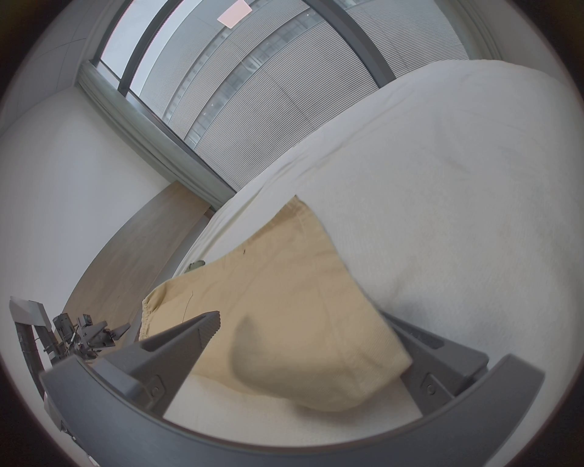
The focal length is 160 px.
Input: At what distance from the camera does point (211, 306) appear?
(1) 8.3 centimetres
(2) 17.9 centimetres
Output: 2
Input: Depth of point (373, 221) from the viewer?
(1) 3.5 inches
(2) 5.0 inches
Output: 2
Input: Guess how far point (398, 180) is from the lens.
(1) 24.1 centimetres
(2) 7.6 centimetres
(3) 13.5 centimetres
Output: 3
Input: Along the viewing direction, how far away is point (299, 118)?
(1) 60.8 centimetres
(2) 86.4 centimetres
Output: 2
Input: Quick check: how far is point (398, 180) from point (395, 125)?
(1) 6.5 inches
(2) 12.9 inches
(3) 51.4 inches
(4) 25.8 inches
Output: 1
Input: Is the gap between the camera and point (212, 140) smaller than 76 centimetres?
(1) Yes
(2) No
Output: 2
